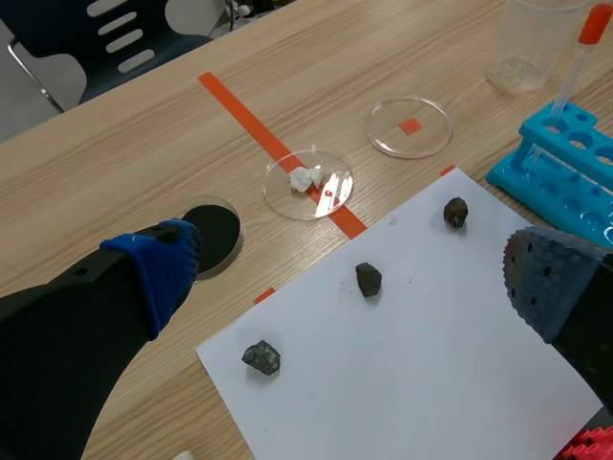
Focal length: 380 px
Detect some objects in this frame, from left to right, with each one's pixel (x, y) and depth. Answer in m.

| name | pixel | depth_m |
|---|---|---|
| black chair | [45, 28] | 0.812 |
| dark rock | [261, 356] | 0.275 |
| white cotton ball | [300, 178] | 0.367 |
| white cotton ball | [317, 175] | 0.369 |
| clear petri dish | [337, 186] | 0.375 |
| dark rock | [369, 279] | 0.301 |
| white paper sheet | [407, 341] | 0.289 |
| clear petri dish | [409, 126] | 0.407 |
| dark rock | [455, 212] | 0.325 |
| clear plastic cup | [533, 35] | 0.364 |
| blue test tube rack | [564, 173] | 0.335 |

